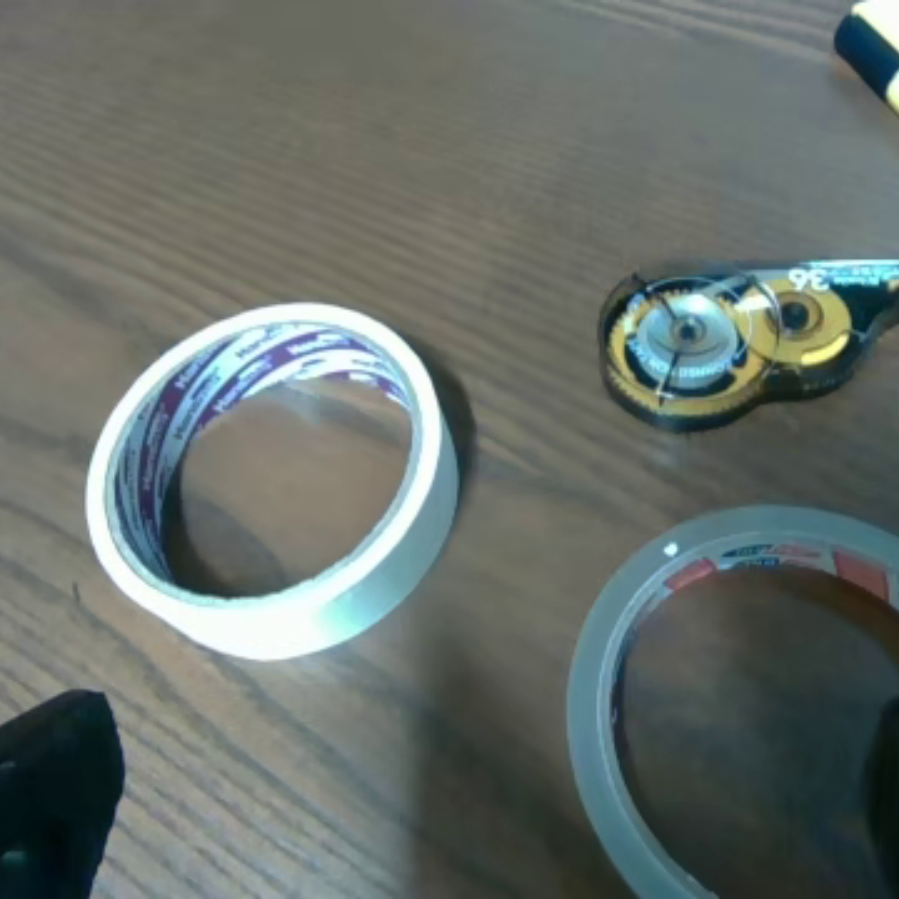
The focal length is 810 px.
Suppose the correction tape dispenser and the white tape roll swapped spots. In the image, which side of the white tape roll would the correction tape dispenser then be on: left or right?

left

Spin the picture a full turn in its own plane. Which side of the correction tape dispenser is the white tape roll on then, left or right?

left

